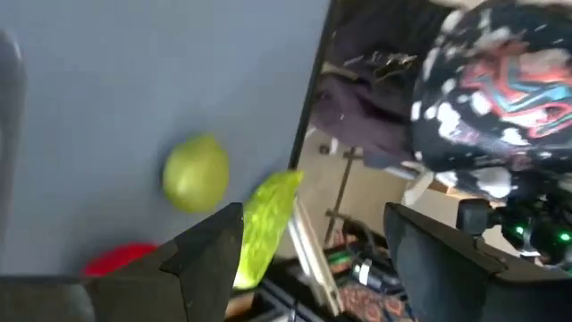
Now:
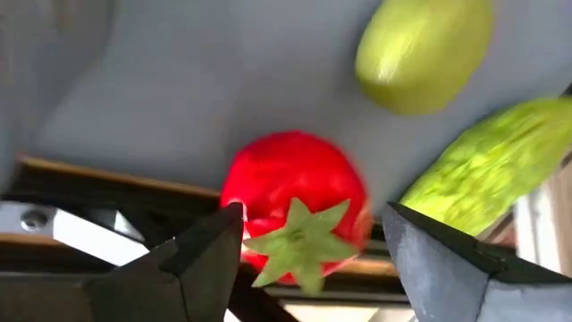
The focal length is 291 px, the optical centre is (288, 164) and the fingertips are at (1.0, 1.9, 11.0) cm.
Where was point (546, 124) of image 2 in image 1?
[278, 190]
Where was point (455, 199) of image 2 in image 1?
[251, 243]
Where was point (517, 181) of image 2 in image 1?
[276, 222]
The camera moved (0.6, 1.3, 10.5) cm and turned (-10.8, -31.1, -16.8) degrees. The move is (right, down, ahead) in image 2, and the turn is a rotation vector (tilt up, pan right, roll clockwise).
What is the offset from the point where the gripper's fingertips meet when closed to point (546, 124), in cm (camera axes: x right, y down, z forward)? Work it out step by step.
Match in image 1: (278, 190)
Lens distortion: small
Corrected for the turn = (278, 190) rotated by (10.8, 31.1, 16.8) degrees = (448, 155)
Disparity in x = 448 - 546 = -98 px
Pixels from centre = 448 - 288 = 160 px
Depth = (focal length × move right - pixels from centre × move ahead) / disparity = (291 × 0.6 - 160 × 10.5) / (-98) = (174.6 - 1680) / (-98) = -1505.4 / (-98) = 15.4 cm
Right of the camera ≈ 13.9 cm
Down from the camera ≈ -2.1 cm
Offset = (right, down, depth) - fingertips = (13.9, -2.1, 15.4) - (1.0, 1.9, 11.0) = (12.9, -4.0, 4.4) cm
Would closing now pinch that exact spot? no
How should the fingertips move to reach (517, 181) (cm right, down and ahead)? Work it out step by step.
Match in image 1: (276, 222)
Lens distortion: small
Corrected for the turn = (276, 222) rotated by (10.8, 31.1, 16.8) degrees = (433, 188)
Disparity in x = 433 - 517 = -84 px
Pixels from centre = 433 - 288 = 145 px
Depth = (focal length × move right - pixels from centre × move ahead) / disparity = (291 × 0.6 - 145 × 10.5) / (-84) = (174.6 - 1522.5) / (-84) = -1347.9 / (-84) = 16.0 cm
Right of the camera ≈ 12.8 cm
Down from the camera ≈ 0.9 cm
Offset = (right, down, depth) - fingertips = (12.8, 0.9, 16.0) - (1.0, 1.9, 11.0) = (11.8, -1.0, 5.0) cm
Would closing now pinch that exact spot? no
